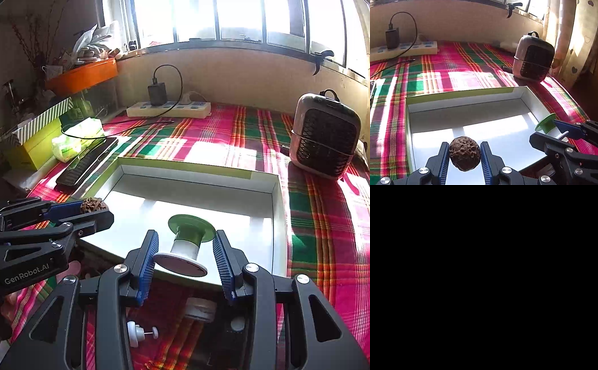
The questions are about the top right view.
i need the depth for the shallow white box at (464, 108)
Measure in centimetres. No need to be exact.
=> 23
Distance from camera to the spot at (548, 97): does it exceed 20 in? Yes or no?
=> No
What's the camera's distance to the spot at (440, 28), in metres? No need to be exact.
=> 0.47
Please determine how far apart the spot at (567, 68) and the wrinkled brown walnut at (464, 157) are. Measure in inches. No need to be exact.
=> 39
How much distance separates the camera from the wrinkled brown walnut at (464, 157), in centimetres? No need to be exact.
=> 9
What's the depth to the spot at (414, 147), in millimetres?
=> 145
